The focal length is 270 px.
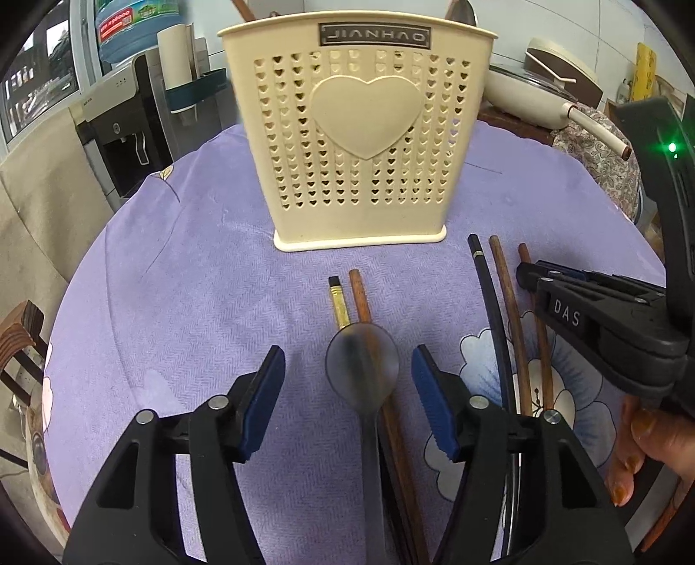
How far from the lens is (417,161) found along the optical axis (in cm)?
14.4

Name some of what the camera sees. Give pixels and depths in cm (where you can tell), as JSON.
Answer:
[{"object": "black-and-gold chopstick", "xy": [339, 302], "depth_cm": 15.6}, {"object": "brown chopstick", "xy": [361, 296], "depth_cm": 15.9}, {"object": "water dispenser", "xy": [126, 131]}, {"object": "cream perforated utensil holder", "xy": [356, 144], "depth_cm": 13.1}, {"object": "grey spoon", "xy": [363, 361], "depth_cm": 11.8}]

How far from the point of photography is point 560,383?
0.116 meters

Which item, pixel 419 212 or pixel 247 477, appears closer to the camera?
pixel 247 477

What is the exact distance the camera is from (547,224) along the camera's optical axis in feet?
0.673

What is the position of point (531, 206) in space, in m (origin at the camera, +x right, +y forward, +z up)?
(0.191, 0.222, 0.077)

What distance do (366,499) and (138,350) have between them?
16.8 centimetres

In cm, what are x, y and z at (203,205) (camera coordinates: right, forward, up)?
(-14.4, 23.4, 7.6)

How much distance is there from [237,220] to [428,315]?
0.568 feet

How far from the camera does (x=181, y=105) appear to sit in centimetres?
43.7

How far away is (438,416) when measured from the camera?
77 millimetres

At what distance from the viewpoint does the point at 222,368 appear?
0.135 metres

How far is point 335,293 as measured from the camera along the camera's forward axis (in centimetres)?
16.0

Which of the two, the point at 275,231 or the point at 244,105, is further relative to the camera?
the point at 275,231

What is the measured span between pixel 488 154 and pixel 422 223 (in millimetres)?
221

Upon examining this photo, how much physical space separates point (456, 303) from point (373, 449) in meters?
0.100

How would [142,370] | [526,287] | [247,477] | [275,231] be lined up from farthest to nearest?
[275,231] → [526,287] → [142,370] → [247,477]

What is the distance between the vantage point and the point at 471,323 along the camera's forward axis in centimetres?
14.8
